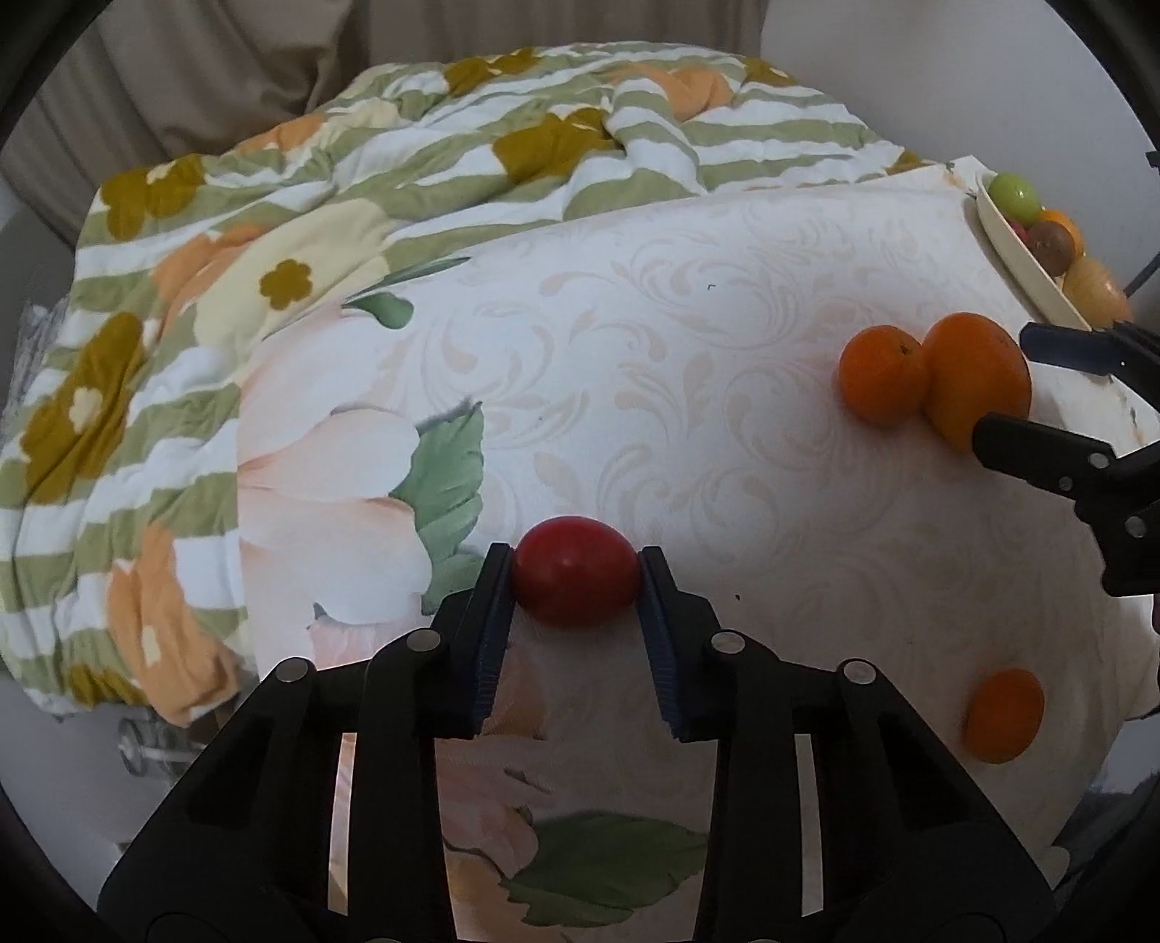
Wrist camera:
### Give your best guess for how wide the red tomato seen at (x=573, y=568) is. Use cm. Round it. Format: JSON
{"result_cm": 3}

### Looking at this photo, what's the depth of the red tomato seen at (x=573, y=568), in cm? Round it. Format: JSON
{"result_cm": 10}

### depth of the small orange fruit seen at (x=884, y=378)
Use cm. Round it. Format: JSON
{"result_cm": 12}

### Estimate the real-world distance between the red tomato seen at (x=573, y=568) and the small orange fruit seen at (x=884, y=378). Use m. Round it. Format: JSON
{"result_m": 0.12}

